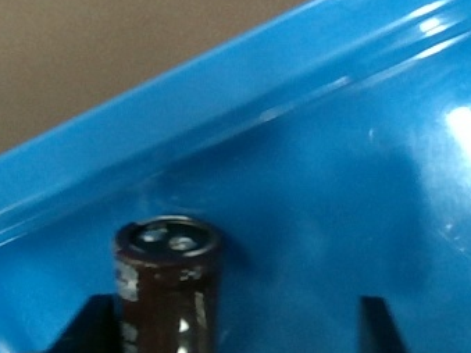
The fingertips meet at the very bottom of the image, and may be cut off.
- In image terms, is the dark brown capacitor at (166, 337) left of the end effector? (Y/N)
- Y.
